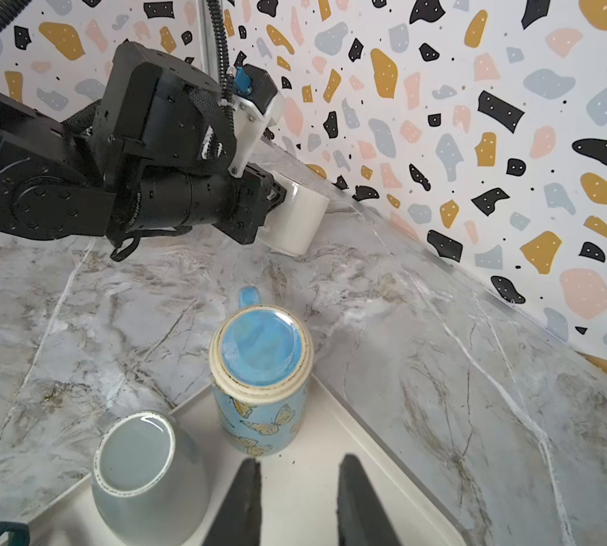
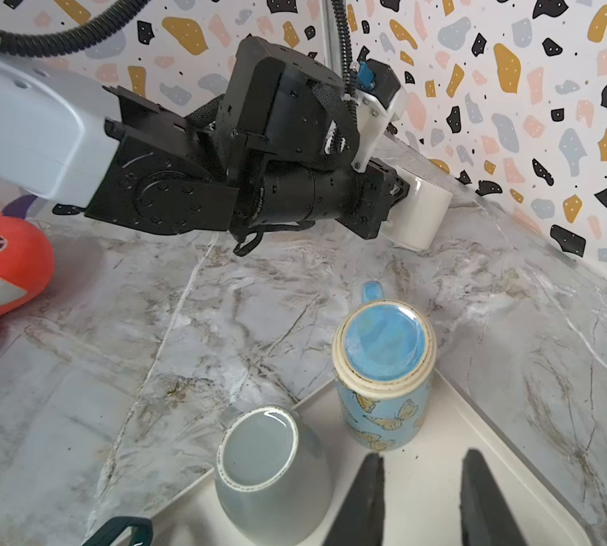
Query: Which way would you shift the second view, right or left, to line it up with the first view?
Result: left
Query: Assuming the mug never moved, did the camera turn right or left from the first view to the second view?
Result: left
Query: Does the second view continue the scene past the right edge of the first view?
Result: no
